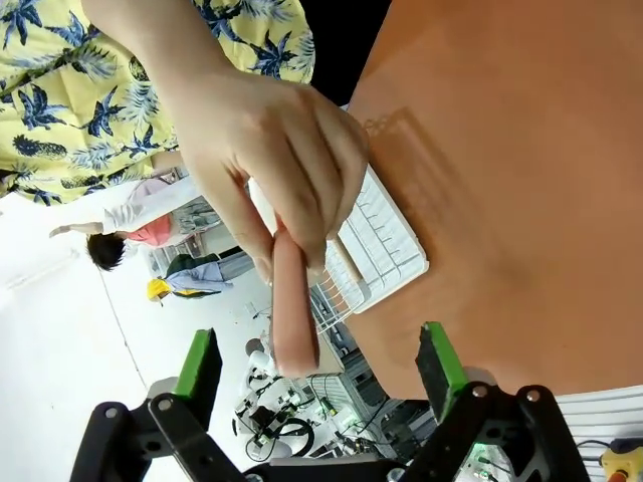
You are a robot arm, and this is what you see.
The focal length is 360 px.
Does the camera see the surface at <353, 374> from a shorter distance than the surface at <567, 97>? no
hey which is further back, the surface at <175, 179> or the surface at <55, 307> the surface at <55, 307>
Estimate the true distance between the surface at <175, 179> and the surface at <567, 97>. approx. 2.12 meters
